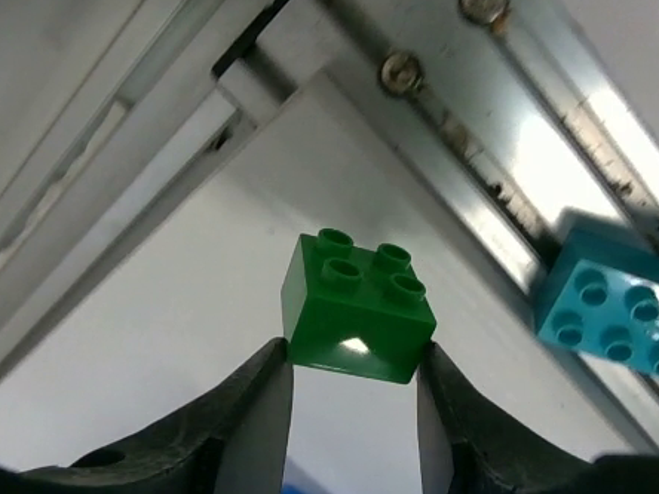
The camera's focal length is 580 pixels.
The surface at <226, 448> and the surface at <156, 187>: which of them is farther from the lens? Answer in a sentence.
Of the surface at <226, 448> and the surface at <156, 187>, the more distant from the viewpoint is the surface at <156, 187>.
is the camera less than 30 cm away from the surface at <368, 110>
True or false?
true
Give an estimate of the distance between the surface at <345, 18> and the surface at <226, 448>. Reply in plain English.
Straight-line distance, the surface at <345, 18> to the surface at <226, 448>: 12.7 cm.
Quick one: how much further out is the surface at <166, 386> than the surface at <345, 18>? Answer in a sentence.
Compared with the surface at <345, 18>, the surface at <166, 386> is farther from the lens by 6.1 cm.
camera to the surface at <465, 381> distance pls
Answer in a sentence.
The surface at <465, 381> has a depth from the camera of 10.9 cm.
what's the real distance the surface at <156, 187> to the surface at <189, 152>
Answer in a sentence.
The surface at <189, 152> lies at a distance from the surface at <156, 187> of about 2.0 cm.
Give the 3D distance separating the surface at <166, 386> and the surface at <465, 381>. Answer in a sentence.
The direct distance between the surface at <166, 386> and the surface at <465, 381> works out to 15.2 cm.
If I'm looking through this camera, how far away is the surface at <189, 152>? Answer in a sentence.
The camera sees the surface at <189, 152> at a depth of 19.9 cm.
